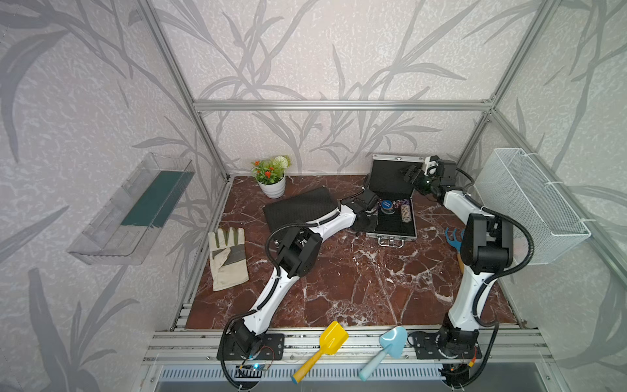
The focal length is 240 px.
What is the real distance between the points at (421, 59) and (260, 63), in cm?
57.3
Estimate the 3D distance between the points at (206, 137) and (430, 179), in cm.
94.4
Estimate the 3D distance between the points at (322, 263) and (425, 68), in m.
0.820
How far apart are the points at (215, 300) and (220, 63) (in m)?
0.838
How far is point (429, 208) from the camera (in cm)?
110.7
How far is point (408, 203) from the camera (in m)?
1.071
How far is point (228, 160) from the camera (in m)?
1.195
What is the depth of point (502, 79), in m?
0.888
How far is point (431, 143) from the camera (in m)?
1.139
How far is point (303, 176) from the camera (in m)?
1.227
